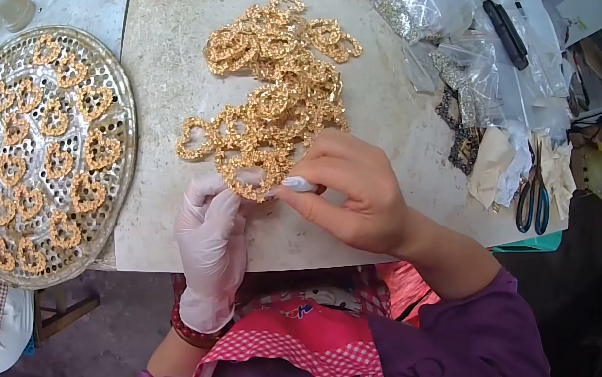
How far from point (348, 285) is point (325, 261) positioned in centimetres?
14.4

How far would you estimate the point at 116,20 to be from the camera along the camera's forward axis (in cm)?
30.2

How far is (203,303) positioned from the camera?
0.860ft

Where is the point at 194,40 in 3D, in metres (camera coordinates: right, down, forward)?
(-0.121, -0.183, 0.323)

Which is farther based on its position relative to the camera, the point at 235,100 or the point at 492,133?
the point at 492,133

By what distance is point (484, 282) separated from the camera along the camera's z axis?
0.988 ft

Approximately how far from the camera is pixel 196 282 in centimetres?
25.5

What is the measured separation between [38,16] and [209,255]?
445 millimetres

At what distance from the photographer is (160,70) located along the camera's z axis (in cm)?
31.1

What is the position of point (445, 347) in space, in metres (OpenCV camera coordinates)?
(0.149, 0.147, 0.241)

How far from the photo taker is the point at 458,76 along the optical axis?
0.372m

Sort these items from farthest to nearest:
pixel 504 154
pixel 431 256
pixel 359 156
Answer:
pixel 504 154, pixel 431 256, pixel 359 156

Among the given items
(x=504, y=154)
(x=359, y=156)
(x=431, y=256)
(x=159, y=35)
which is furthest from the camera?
(x=504, y=154)

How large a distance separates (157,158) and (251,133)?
10.7cm

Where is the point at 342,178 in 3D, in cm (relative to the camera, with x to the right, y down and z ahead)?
(3.0, -0.7, 21.2)

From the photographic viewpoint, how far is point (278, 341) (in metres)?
0.247

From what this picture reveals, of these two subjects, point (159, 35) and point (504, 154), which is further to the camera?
point (504, 154)

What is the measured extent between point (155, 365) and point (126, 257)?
6.61 inches

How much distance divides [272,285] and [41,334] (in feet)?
2.200

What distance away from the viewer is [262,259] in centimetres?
32.2

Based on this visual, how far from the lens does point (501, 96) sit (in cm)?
34.2

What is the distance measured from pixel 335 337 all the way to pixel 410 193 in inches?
7.63
